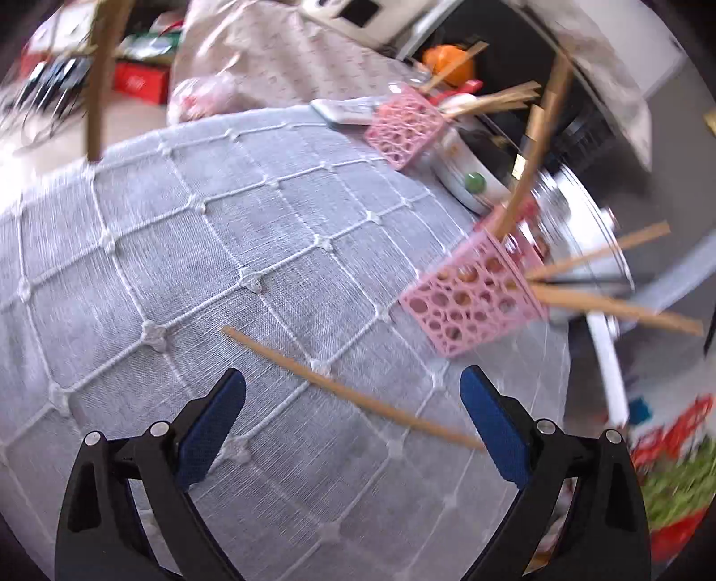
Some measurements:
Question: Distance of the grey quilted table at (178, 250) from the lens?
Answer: I'd estimate 144mm.

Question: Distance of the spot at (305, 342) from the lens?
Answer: I'd estimate 165mm.

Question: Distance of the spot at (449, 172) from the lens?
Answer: I'd estimate 354mm.

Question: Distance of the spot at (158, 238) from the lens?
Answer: I'd estimate 139mm.

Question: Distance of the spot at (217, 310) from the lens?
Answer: I'd estimate 143mm.

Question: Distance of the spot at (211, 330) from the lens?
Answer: I'd estimate 136mm.

